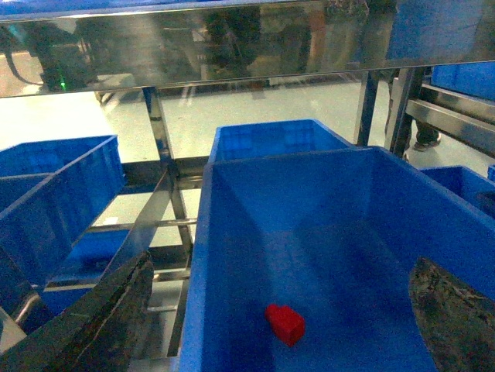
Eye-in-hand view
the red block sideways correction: right by 1.4 in
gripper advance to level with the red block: 7.6 in
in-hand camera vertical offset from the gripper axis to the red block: down by 11.3 in
